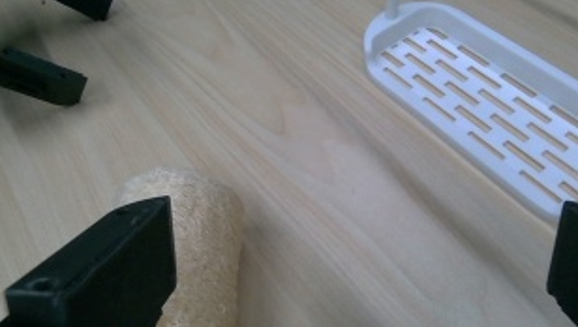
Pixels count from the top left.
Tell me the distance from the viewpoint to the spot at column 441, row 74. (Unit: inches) Its depth is about 9.0 inches.
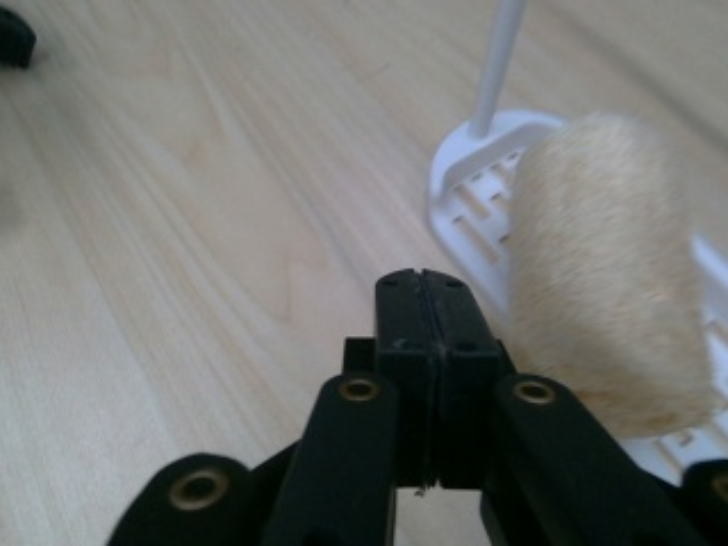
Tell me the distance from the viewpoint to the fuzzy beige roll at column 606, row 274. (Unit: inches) Its depth is about 5.0 inches.
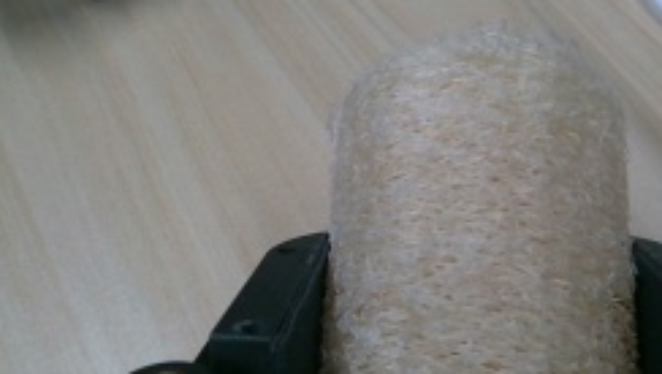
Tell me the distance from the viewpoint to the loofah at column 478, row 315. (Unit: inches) Its depth is about 2.4 inches.
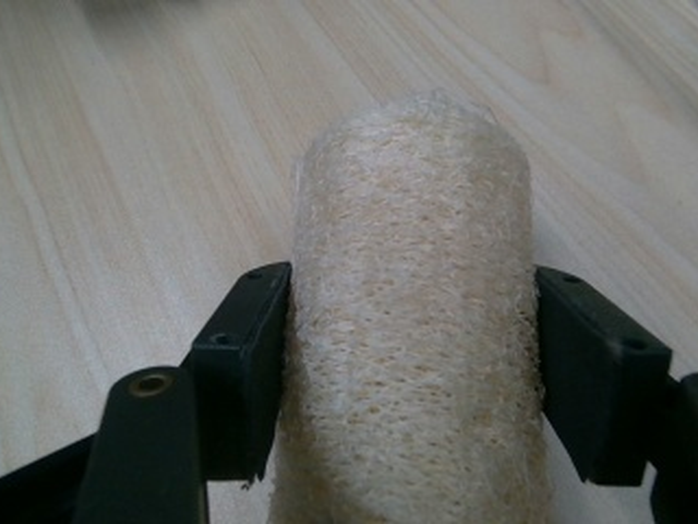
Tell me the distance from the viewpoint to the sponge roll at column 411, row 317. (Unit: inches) Its depth is about 2.7 inches.
